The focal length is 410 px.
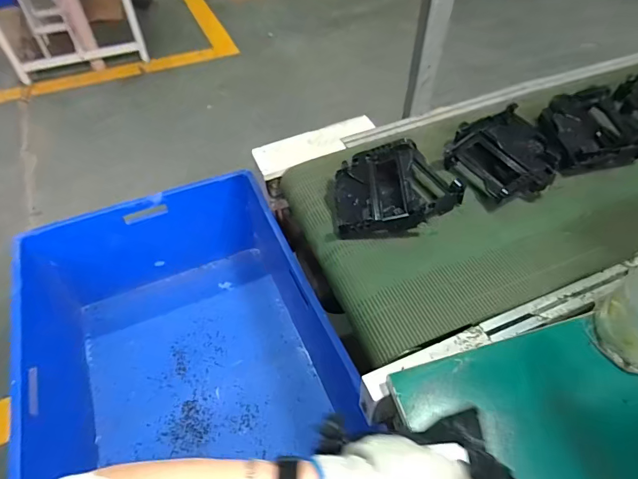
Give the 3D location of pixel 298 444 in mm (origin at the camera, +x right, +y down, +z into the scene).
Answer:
(-51, 525, 1053)

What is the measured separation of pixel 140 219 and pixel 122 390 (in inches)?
18.46

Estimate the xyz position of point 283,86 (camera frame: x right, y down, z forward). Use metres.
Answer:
(-0.209, -0.902, 2.424)

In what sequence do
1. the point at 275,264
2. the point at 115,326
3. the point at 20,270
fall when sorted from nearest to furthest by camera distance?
the point at 20,270, the point at 115,326, the point at 275,264

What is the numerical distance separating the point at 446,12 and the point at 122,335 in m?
1.16

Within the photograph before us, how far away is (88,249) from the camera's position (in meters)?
1.10

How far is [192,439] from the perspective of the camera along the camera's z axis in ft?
3.59

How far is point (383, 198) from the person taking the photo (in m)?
0.81

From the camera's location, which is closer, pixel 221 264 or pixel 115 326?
pixel 115 326

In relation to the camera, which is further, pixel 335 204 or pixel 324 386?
pixel 324 386

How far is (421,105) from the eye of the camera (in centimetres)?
101.0

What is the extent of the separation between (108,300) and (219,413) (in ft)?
1.48

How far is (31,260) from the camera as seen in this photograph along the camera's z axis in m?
1.01

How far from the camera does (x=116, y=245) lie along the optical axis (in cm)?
113.4

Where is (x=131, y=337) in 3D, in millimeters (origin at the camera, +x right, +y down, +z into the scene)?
(-540, 281, 1185)

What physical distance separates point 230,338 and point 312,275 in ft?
1.19

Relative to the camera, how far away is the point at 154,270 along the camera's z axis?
1.24 metres

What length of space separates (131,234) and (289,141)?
51.8 cm

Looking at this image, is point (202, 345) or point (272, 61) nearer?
point (202, 345)

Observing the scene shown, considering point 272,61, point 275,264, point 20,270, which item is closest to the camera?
point 20,270

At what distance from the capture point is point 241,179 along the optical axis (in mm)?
1153

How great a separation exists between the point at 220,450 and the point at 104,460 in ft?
0.94

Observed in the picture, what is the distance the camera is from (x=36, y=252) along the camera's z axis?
1.01m
